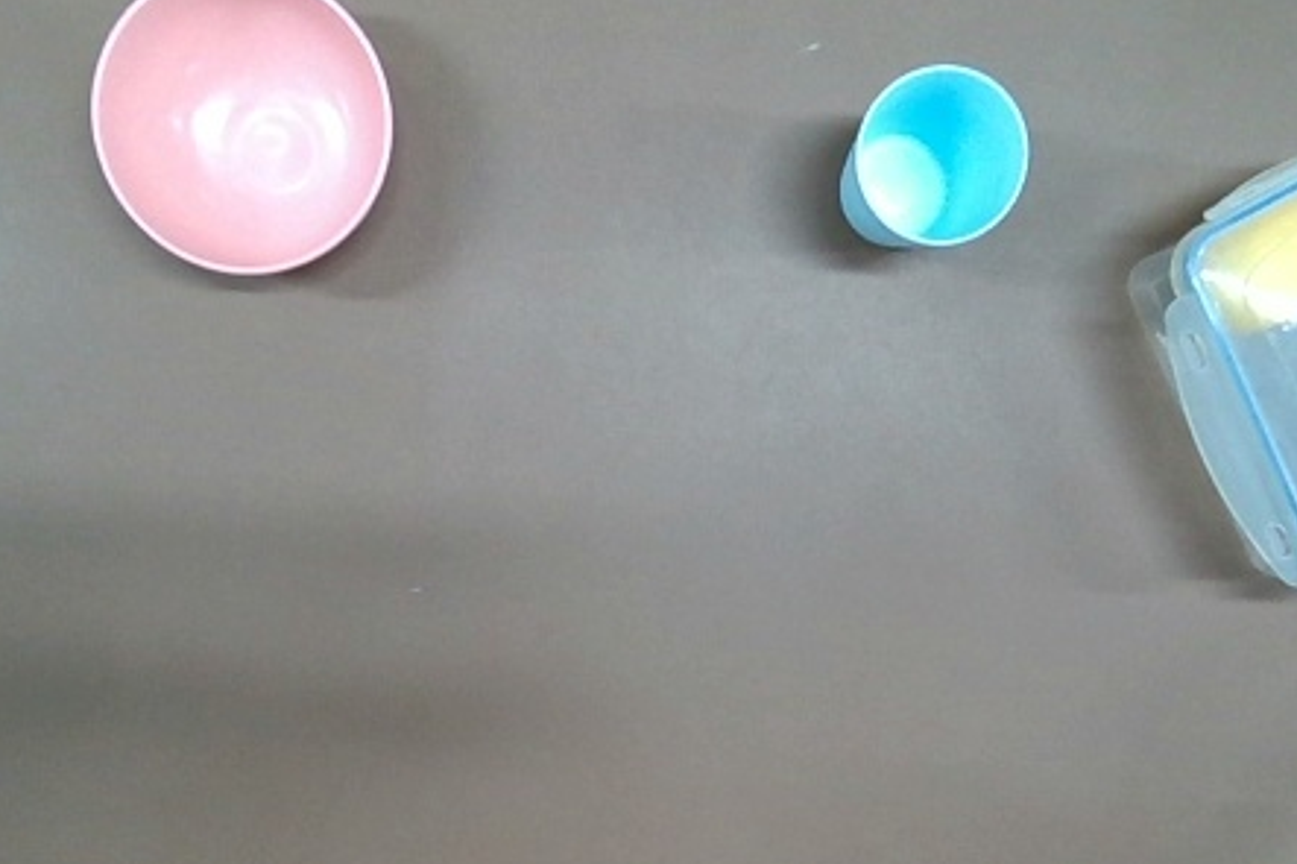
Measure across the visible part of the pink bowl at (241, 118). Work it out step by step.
Actual size ~ 13.2 cm
Edges: (92, 118), (390, 118)
Size in pixels = 390 - 92 = 298 px
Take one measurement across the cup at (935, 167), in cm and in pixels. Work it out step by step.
Actual size ~ 8.1 cm
Edges: (935, 65), (935, 244)
Size in pixels = 244 - 65 = 179 px
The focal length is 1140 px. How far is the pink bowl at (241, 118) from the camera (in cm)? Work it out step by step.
Depth = focal length * actual size / size in pixels = 1140 * 13.2 / 298 = 50.5 cm
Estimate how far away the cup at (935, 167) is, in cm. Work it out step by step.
Depth = focal length * actual size / size in pixels = 1140 * 8.1 / 179 = 51.6 cm
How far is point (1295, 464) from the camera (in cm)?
55.3
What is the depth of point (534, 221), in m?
0.56
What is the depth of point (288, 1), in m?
0.51
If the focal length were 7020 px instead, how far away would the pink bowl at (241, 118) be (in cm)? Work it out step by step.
Depth = focal length * actual size / size in pixels = 7020 * 13.2 / 298 = 311.0 cm
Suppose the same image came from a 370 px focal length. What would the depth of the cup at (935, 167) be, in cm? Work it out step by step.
Depth = focal length * actual size / size in pixels = 370 * 8.1 / 179 = 16.7 cm
